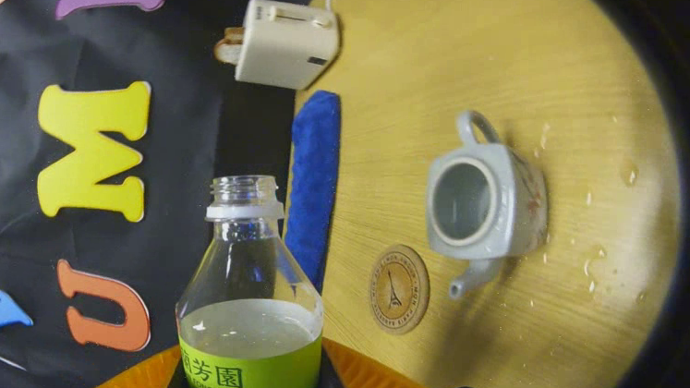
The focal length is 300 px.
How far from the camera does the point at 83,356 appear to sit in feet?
1.420

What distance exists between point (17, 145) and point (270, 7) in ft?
2.078

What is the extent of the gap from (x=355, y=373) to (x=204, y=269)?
7.4cm

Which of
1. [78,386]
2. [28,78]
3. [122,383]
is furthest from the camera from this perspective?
[78,386]

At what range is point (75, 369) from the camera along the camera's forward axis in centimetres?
41.4

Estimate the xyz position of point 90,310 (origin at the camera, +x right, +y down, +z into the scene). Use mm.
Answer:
(-590, 324, 449)

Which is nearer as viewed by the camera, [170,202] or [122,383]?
[122,383]

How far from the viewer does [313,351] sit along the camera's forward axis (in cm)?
9.4

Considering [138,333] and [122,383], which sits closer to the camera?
[122,383]

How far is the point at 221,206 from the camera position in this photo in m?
0.092

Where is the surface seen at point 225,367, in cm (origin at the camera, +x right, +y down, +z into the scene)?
(-3.4, 6.4, 7.4)

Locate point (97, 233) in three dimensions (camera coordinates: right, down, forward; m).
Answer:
(-0.511, 0.087, 0.445)

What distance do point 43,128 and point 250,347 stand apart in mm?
684

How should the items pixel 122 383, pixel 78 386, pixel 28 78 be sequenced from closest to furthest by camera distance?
pixel 122 383, pixel 28 78, pixel 78 386

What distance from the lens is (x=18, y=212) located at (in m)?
0.346

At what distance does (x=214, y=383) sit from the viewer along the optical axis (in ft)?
0.240

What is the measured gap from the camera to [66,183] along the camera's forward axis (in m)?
0.395

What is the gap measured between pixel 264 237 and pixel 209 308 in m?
0.034

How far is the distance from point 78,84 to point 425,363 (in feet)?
2.506

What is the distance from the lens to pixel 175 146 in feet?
1.619

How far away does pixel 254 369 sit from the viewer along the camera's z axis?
0.076m

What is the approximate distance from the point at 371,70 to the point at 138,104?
445 millimetres

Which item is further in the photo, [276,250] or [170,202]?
[170,202]
